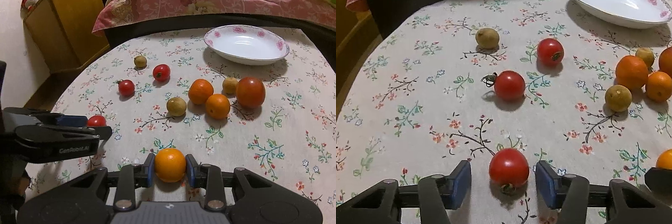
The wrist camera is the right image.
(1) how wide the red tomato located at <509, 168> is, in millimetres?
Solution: Roughly 29 millimetres.
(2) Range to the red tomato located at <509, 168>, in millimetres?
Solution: Roughly 148 millimetres.
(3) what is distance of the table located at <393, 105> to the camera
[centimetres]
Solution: Roughly 22.3 centimetres.
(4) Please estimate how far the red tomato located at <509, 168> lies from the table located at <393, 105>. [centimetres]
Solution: Roughly 15.5 centimetres.
